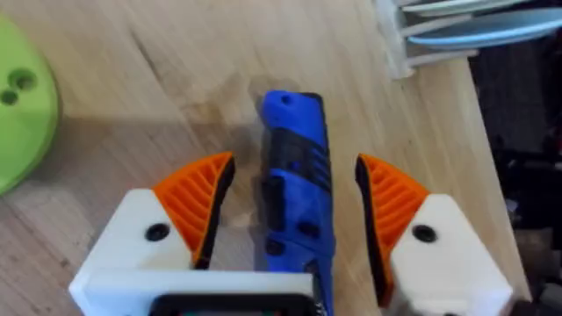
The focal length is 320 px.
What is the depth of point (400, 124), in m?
0.320
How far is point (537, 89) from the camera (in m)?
2.788
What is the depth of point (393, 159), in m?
0.317
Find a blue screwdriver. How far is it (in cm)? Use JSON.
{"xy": [294, 176], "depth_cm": 20.2}
